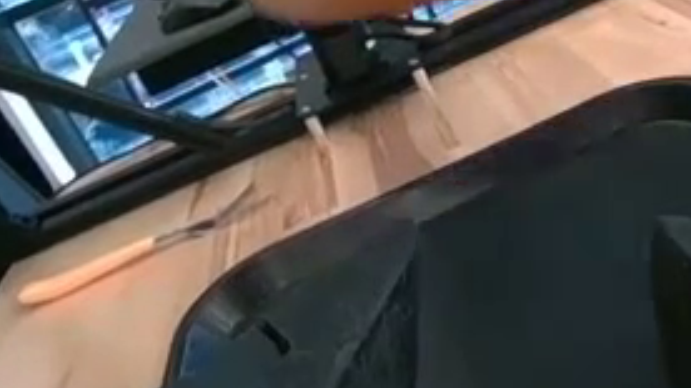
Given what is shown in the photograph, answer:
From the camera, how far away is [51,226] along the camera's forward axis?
0.810 metres

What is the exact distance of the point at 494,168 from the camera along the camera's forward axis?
1.705ft

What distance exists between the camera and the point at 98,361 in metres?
0.565

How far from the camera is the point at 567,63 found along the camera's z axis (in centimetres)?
64.1

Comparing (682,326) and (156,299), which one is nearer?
(682,326)

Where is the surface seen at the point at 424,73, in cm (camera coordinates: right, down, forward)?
(7.5, -11.2, 75.0)

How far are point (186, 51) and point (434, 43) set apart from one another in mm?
435

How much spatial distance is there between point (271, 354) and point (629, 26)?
2.132 ft

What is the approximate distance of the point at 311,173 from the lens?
68.0cm

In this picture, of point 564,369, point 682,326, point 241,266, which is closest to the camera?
point 682,326

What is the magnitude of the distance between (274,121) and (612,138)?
362 mm

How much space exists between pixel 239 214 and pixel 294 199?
0.162ft

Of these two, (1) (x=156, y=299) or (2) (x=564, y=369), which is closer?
(2) (x=564, y=369)

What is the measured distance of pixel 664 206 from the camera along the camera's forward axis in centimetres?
41.9

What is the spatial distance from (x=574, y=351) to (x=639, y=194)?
12.1cm

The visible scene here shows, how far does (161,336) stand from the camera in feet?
1.824

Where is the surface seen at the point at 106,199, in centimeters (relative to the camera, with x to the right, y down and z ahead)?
(-21.8, 0.2, 80.2)

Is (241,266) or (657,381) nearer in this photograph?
(657,381)

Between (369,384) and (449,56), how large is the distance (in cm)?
70.9

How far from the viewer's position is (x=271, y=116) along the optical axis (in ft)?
2.596

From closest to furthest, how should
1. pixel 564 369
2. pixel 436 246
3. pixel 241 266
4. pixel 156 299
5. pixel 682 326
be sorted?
1. pixel 682 326
2. pixel 564 369
3. pixel 436 246
4. pixel 241 266
5. pixel 156 299

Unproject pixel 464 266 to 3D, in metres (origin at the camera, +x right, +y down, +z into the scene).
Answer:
(0.068, 0.040, 0.458)

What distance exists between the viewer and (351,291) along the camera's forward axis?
8.2cm
